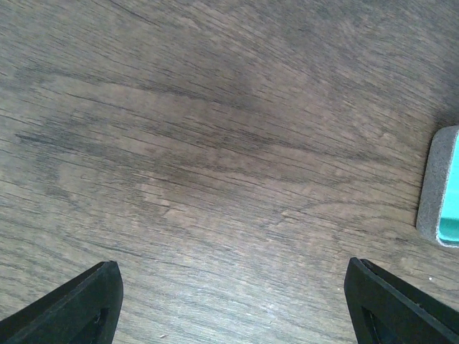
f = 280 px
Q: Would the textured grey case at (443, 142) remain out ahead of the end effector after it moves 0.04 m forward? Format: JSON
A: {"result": true}
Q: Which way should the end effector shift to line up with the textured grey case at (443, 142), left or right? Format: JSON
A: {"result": "right"}
